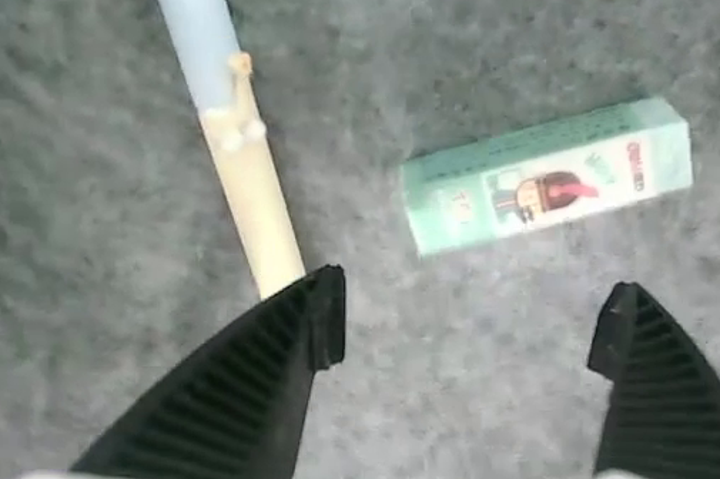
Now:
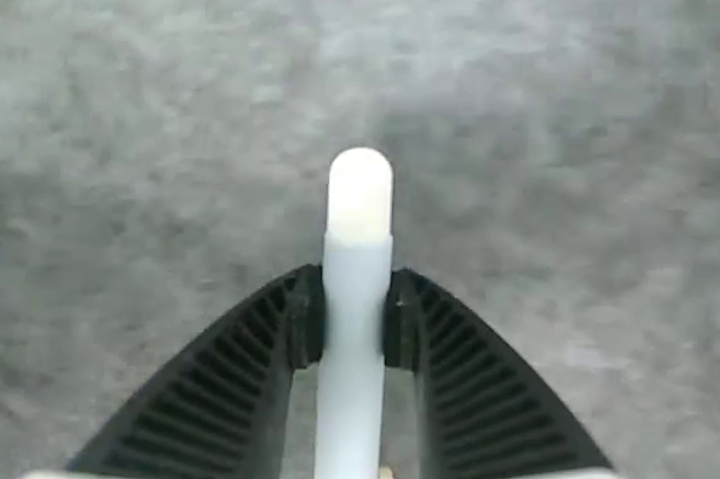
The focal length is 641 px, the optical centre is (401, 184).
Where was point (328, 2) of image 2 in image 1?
out of view
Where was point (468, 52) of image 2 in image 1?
out of view
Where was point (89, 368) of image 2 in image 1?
[103, 56]
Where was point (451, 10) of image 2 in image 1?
out of view
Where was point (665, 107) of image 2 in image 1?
out of view
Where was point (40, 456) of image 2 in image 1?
[64, 146]
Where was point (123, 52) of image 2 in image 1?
out of view
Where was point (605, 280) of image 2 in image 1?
out of view
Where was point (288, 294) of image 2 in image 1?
on the gripper
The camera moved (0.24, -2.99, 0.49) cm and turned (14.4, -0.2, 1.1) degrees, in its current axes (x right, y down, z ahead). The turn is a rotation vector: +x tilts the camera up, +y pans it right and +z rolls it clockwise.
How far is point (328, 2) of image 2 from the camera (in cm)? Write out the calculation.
Match in image 1: out of view, so can't triangulate
Depth by eye: about 12.1 cm
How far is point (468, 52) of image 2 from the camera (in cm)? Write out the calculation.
Match in image 1: out of view, so can't triangulate
Depth by eye: about 12.3 cm
